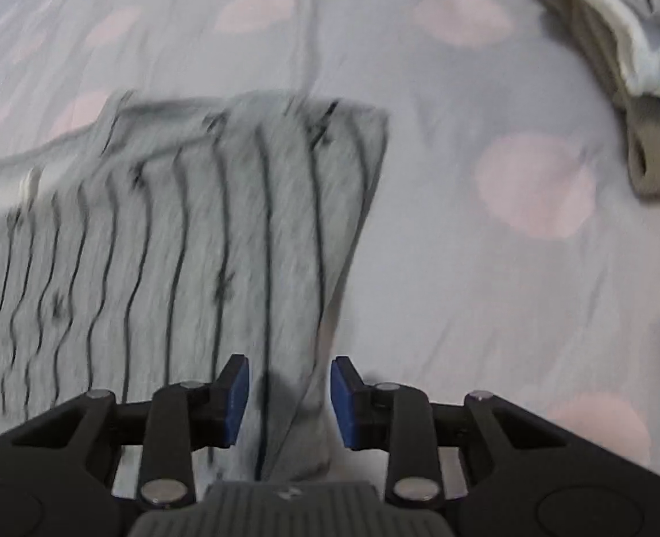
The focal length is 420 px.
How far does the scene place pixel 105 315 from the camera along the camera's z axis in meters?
0.224

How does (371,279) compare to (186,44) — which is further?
(186,44)

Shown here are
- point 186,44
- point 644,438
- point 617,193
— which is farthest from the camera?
point 186,44

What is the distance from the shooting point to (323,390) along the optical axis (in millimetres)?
187

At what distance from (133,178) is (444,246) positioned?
0.640ft

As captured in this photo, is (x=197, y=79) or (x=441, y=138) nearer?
(x=441, y=138)

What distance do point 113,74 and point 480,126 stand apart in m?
0.309

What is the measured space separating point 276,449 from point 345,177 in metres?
0.136

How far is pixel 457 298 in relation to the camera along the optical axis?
0.659 feet

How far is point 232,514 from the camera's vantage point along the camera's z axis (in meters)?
0.050

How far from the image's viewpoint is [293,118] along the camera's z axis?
0.235 metres

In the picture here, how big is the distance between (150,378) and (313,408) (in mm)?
88

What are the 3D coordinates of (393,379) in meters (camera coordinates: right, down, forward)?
(0.030, 0.051, 0.192)

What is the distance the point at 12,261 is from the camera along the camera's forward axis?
258 millimetres

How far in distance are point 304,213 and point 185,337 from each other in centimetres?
8.7

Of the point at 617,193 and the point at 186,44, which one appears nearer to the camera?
the point at 617,193

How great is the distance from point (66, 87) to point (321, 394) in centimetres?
37.7

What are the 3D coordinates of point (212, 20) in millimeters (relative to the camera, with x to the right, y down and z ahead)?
(-97, -215, 320)

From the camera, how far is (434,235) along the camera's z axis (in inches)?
8.44

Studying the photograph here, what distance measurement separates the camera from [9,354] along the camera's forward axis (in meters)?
0.230

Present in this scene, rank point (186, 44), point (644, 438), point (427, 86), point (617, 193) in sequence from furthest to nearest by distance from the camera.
point (186, 44) → point (427, 86) → point (617, 193) → point (644, 438)

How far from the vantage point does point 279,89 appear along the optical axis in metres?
0.270

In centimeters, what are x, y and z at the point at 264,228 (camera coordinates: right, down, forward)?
(-3.4, -2.1, 22.2)
